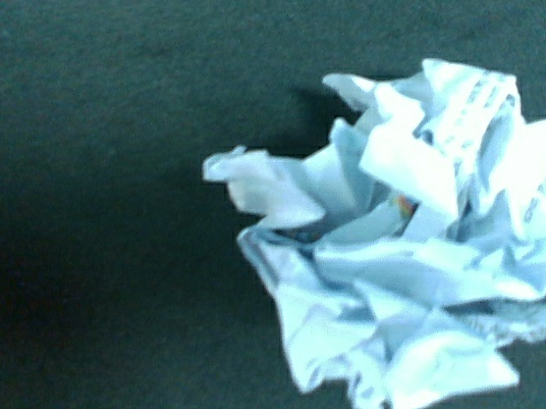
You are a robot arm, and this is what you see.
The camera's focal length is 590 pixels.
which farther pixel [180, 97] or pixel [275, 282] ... pixel [180, 97]
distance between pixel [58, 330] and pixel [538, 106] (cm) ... 13.8
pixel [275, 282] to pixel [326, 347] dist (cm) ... 1.6
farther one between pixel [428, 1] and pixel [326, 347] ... pixel [428, 1]
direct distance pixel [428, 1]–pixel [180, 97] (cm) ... 6.9
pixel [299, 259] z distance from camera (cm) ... 10.5
